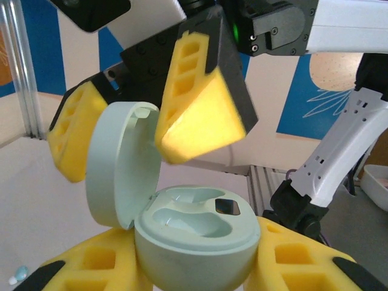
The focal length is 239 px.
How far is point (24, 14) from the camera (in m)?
0.648
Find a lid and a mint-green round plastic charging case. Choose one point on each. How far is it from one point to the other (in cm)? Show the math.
Lid: pixel (115, 164), depth ≈ 6.1 cm
Mint-green round plastic charging case: pixel (194, 242), depth ≈ 5.9 cm
Offset in the image plane ≈ 2.8 cm
Depth offset = 6.1 - 5.9 = 0.2 cm
Distance = √(offset in the image plane² + depth offset²) = √(2.8² + 0.2²) = 2.8 cm
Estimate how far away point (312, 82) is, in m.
0.641
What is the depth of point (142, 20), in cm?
14.5
